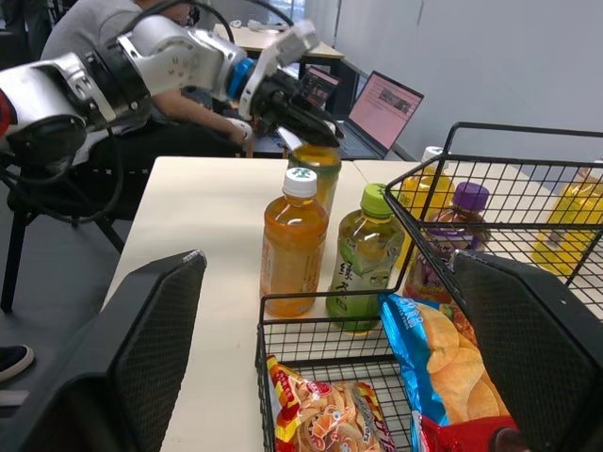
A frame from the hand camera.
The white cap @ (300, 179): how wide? 2.9 cm wide.
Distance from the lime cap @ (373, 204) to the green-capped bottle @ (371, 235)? My estimate is 2.8 cm.
